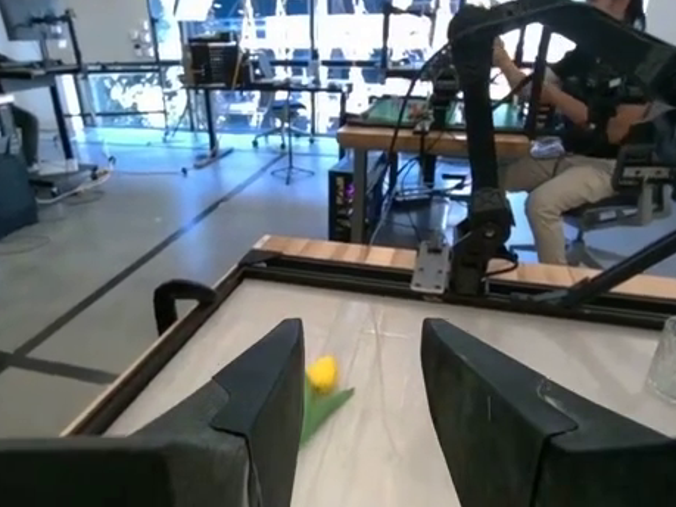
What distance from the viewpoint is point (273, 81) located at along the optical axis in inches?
163.83

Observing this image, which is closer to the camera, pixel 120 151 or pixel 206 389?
pixel 206 389

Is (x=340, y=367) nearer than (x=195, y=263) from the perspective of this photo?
Yes

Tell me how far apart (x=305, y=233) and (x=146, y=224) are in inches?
43.94

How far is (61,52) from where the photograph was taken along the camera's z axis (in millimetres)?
3648

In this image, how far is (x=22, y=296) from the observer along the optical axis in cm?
233.4

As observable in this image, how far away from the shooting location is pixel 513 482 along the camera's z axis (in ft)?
0.219

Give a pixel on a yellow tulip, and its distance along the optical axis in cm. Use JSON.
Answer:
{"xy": [321, 376], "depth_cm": 54.9}

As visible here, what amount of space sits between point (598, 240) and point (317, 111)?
2953 millimetres

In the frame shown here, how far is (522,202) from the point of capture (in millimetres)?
2351

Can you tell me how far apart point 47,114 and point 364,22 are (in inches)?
117.13

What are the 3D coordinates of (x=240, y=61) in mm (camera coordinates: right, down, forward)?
(-824, -1618, 3992)

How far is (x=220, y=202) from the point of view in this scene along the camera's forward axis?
3.659 m

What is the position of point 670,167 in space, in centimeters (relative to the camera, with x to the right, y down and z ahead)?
(36.5, -9.5, 53.6)

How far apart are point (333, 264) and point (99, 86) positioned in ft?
16.404

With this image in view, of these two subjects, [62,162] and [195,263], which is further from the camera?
[62,162]

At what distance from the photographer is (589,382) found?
58.5 centimetres

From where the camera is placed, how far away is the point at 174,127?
4.992m
